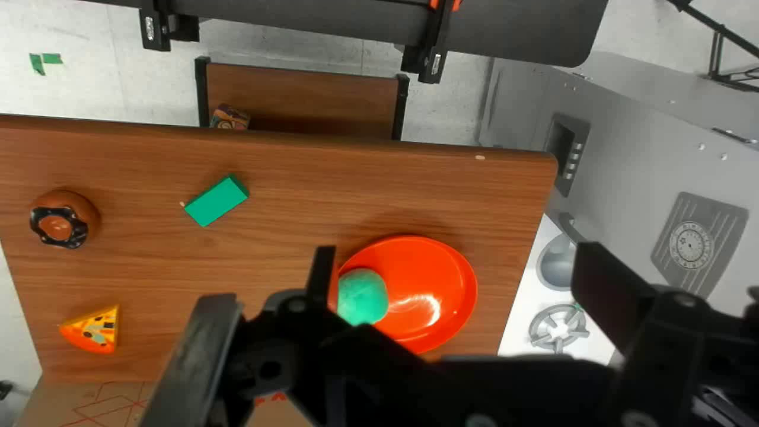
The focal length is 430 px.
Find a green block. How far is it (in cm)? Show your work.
Location: (216, 200)
Edge pixels: (208, 189), (225, 213)
Span in the image = √((225 - 208)² + (213 - 189)²) = 29 px
Real span ≈ 2.9 cm
Depth = focal length · real span / span in the image = 430 · 2.9 / 29 = 43.0 cm
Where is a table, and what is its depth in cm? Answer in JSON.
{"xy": [320, 190], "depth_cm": 46.4}
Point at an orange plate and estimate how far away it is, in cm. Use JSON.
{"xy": [448, 279], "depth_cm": 53.3}
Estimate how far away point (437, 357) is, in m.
0.599
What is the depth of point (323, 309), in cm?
11.5
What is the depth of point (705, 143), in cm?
48.2
